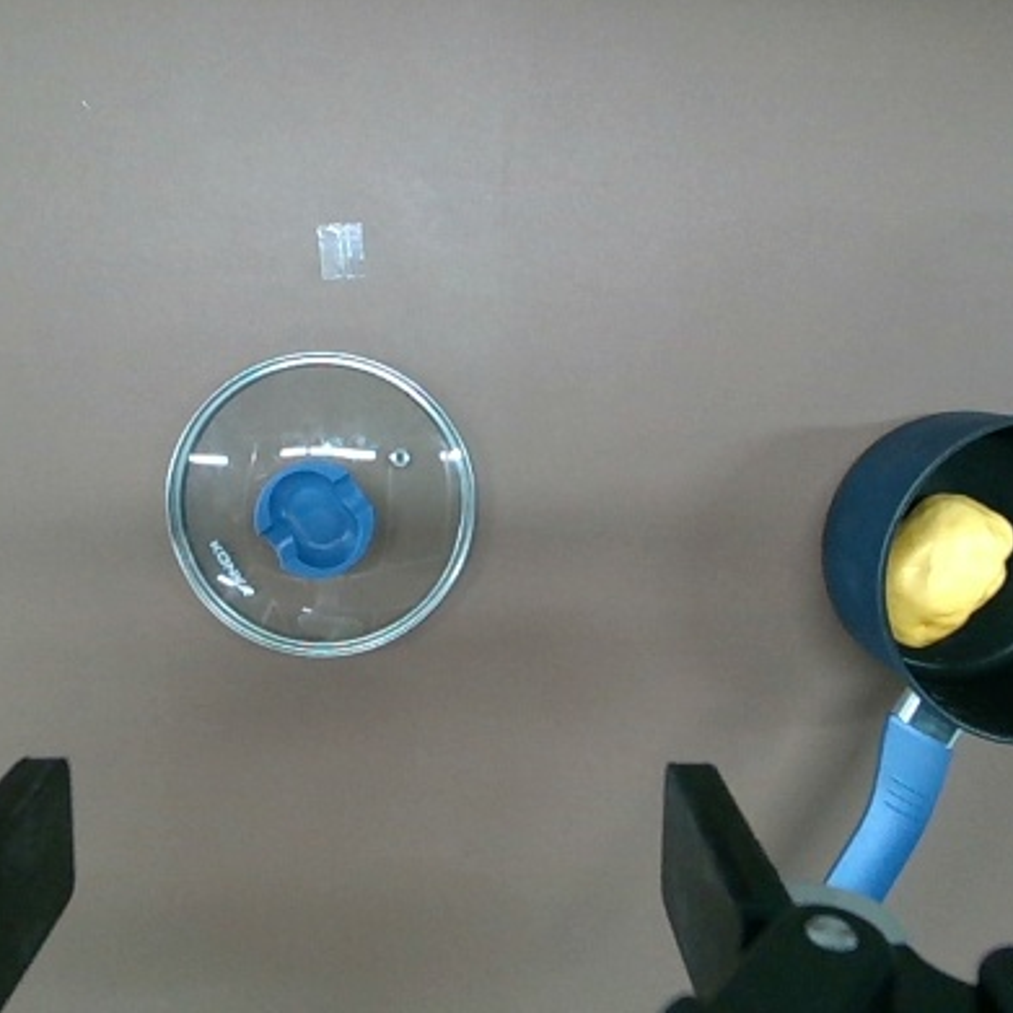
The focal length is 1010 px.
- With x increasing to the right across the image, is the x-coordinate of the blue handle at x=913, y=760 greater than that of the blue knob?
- yes
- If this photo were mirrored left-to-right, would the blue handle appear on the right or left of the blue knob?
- left
